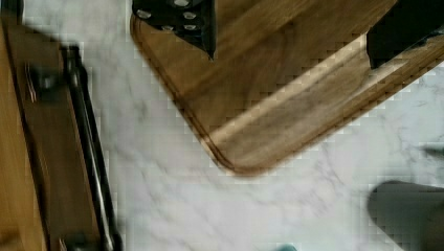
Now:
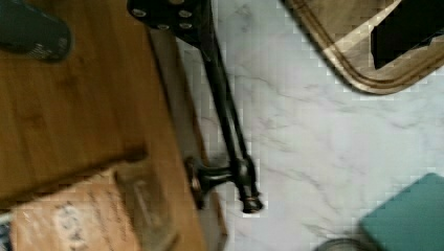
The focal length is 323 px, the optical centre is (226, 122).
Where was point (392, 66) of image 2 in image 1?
[254, 155]
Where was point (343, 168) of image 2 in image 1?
[217, 239]
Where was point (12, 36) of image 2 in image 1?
out of view
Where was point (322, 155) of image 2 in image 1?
[200, 226]
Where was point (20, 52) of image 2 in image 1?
out of view
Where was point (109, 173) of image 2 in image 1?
out of view
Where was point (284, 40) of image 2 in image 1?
[172, 126]
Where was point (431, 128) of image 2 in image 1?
[290, 207]
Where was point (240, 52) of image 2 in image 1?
[135, 135]
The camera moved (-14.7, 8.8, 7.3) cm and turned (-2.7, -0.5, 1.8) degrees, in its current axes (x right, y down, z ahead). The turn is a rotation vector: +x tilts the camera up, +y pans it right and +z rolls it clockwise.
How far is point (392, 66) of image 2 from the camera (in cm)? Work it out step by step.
Match in image 1: (254, 155)
Lens distortion: small
With the camera's turn undone = (254, 155) rotated by (2.7, 0.5, -1.8) degrees = (258, 139)
Parallax in x = 258 - 392 = -134 px
Pixels from centre = 258 - 226 = 32 px
Depth = (focal length * move right - pixels from centre * move ahead) / parallax = (323 * (-14.7) - 32 * 7.3) / (-134) = (-4748.1 - 233.6) / (-134) = -4981.7 / (-134) = 37.2 cm
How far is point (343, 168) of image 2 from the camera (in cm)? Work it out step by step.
Match in image 1: (217, 239)
Lens distortion: small
With the camera's turn undone = (217, 239) rotated by (2.7, 0.5, -1.8) degrees = (223, 222)
Parallax in x = 223 - 343 = -120 px
Pixels from centre = 223 - 226 = -3 px
Depth = (focal length * move right - pixels from centre * move ahead) / parallax = (323 * (-14.7) - (-3) * 7.3) / (-120) = (-4748.1 - (-21.9)) / (-120) = -4726.2 / (-120) = 39.4 cm
